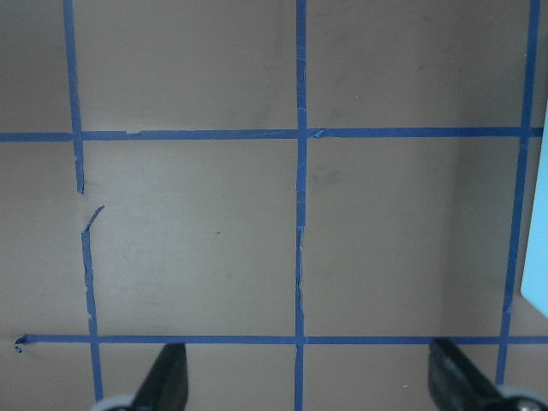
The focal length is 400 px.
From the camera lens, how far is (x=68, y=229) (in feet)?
1.488

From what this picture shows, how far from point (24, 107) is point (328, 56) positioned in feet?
1.095

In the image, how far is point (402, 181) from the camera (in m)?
0.435

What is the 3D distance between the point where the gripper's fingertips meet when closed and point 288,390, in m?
0.364

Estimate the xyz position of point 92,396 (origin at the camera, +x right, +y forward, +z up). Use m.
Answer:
(-0.233, 0.491, -0.241)

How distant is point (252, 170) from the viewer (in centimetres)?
43.7

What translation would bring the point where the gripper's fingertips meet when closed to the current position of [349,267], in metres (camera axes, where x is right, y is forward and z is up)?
(0.070, 0.294, -0.014)

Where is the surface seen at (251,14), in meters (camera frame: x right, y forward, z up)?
(-0.029, 0.408, 0.195)

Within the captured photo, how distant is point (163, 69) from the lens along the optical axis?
420mm

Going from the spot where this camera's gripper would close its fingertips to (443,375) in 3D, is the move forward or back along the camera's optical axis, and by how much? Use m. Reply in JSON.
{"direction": "back", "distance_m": 0.028}

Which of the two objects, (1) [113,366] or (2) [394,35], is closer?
(2) [394,35]

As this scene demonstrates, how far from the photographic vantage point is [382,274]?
45.4 centimetres

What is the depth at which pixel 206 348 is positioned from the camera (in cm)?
47.5

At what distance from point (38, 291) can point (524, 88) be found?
0.590 metres

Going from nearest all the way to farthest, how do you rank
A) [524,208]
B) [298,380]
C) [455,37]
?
[455,37]
[524,208]
[298,380]

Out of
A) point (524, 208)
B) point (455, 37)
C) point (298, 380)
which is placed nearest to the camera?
point (455, 37)

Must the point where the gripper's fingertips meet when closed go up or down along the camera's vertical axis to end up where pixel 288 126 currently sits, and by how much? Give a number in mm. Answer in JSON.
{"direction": "up", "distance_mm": 143}

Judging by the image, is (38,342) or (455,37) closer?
(455,37)

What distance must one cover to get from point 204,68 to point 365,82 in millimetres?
171

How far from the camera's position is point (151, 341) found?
47.6 centimetres

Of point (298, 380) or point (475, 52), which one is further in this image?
point (298, 380)

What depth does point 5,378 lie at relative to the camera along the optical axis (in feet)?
1.605

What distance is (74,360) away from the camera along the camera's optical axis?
483 mm

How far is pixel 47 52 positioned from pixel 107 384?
0.393 meters

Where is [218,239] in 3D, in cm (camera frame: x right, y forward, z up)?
(-6.9, 45.1, -4.2)

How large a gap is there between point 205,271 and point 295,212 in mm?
125

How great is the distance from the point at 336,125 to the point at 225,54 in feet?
0.457
